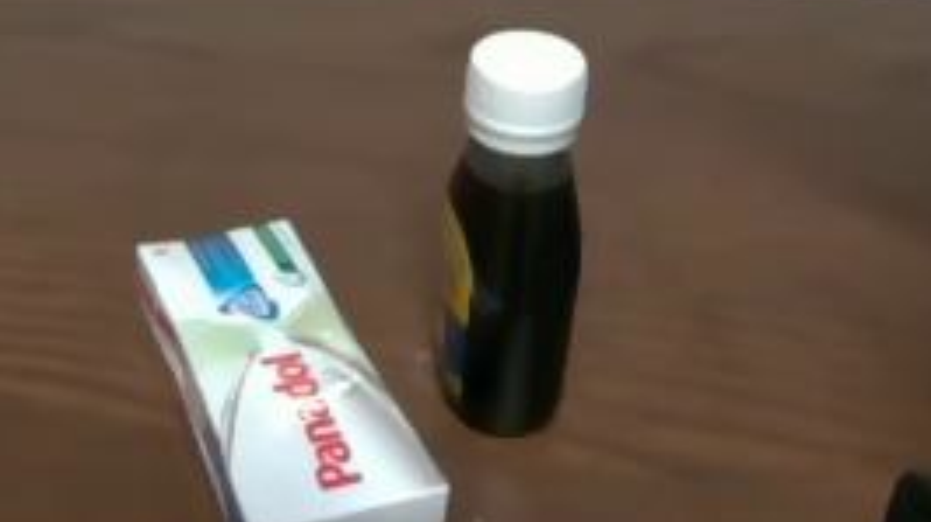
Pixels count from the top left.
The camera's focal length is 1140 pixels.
Within the frame, could more equal-width items be lined up side by side to the left of the white Panadol box at column 320, row 464 than to its right?
A: yes
B: no
Answer: B: no
If x were measured rightward from the left edge, which of the white Panadol box at column 320, row 464 and the image centre would have the higher x, the centre or the object?
A: the object
B: the centre
Answer: B: the centre
